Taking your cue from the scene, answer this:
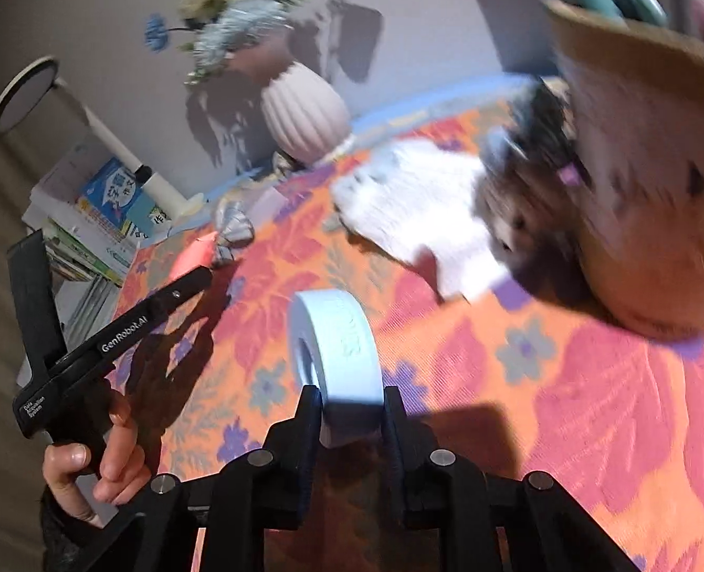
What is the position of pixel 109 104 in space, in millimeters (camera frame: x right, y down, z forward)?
(-460, -365, 417)

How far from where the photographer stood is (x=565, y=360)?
11.1 cm

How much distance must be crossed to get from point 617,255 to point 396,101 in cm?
40.8

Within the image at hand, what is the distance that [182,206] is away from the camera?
0.56 metres

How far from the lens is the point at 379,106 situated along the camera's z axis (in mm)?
420

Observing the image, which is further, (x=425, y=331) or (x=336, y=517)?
(x=425, y=331)

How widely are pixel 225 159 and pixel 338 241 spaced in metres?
0.43

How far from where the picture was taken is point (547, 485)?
5.7 centimetres

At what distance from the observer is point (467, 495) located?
0.06 metres

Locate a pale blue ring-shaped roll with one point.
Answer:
[335,351]

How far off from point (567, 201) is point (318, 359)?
0.12m

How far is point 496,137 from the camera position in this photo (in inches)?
4.96

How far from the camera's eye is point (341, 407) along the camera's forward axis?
0.10 m

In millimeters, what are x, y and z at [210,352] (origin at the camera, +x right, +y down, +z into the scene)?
(-113, 51, 237)

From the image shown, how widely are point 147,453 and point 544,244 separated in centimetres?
31.7

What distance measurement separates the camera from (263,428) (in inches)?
6.53

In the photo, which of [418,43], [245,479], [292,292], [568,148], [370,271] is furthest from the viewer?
[418,43]

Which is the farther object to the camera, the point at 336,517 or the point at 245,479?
the point at 336,517
